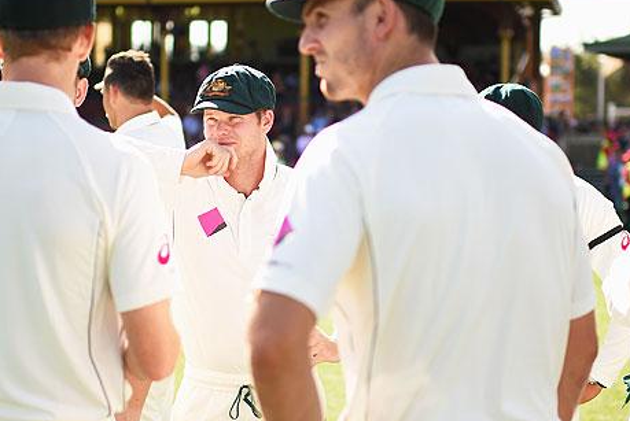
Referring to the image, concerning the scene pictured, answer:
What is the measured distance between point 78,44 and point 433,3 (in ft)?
2.84

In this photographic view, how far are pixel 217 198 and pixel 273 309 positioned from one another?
286 cm

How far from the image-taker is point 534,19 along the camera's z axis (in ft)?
139

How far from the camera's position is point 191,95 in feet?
118

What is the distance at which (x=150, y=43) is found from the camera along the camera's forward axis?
3825cm

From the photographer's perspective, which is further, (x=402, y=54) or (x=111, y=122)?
(x=111, y=122)

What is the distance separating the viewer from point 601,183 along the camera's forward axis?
3042 centimetres

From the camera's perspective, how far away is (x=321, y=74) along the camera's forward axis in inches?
108

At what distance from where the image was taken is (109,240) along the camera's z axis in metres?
2.91

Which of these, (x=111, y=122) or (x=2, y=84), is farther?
(x=111, y=122)

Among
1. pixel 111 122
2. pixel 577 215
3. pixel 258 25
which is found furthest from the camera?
pixel 258 25

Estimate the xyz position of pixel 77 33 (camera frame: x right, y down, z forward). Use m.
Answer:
(-0.54, -0.41, 3.00)

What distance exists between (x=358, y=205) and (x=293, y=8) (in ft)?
1.79

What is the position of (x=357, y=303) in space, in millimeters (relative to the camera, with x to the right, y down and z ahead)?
(84, 184, 2562)

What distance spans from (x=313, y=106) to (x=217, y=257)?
99.8 ft

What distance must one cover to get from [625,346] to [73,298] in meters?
2.70

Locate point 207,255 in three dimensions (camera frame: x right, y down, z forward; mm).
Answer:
(-419, 178, 5117)

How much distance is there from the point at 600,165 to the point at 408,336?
29662 mm

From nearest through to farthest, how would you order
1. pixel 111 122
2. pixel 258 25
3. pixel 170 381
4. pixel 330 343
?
1. pixel 330 343
2. pixel 170 381
3. pixel 111 122
4. pixel 258 25

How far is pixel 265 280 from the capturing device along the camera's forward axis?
2.37m

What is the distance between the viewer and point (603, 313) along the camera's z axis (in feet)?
48.7

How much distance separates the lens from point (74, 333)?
292cm
